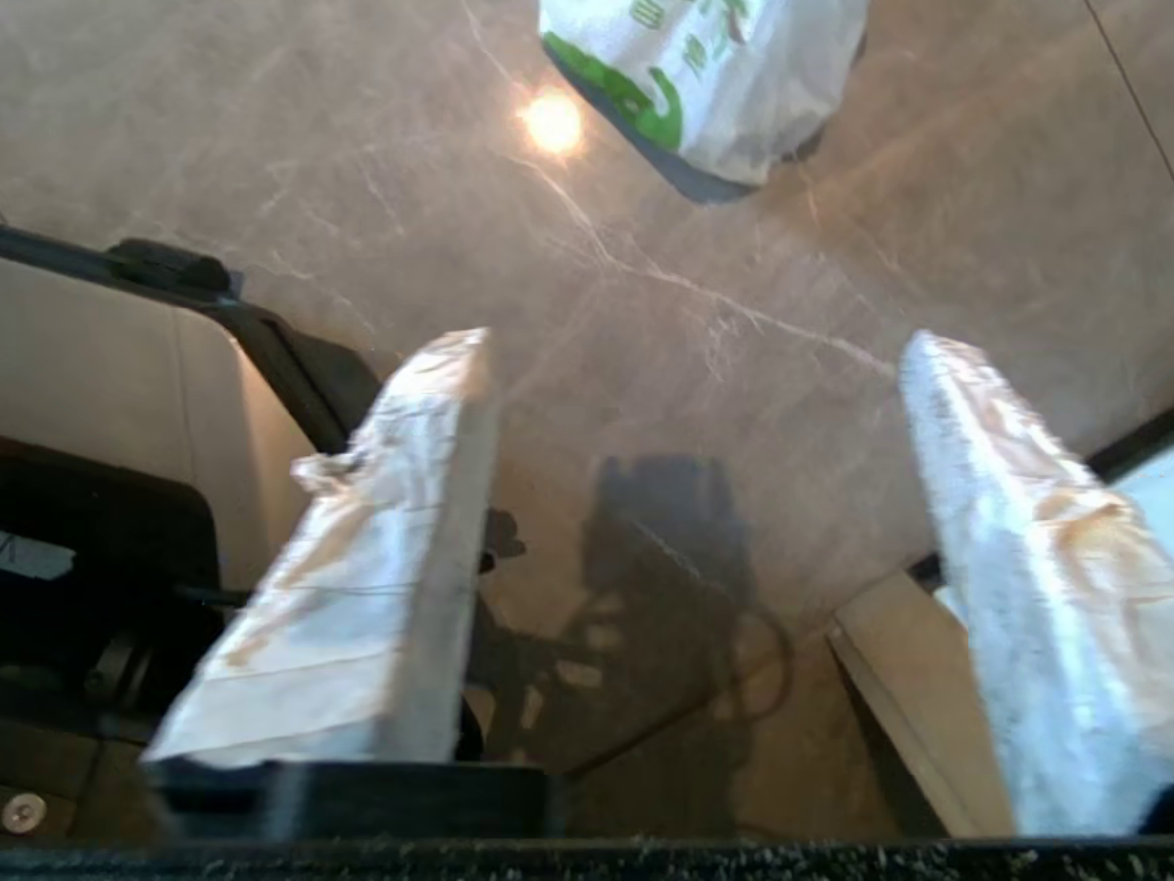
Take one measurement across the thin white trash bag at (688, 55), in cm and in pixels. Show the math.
Actual span: about 21.8 cm
Edge pixels: (555, 55), (854, 55)
Apparent span = 854 - 555 = 299 px
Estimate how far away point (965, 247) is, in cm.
72.1
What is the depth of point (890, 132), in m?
0.70
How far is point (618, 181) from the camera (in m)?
0.69
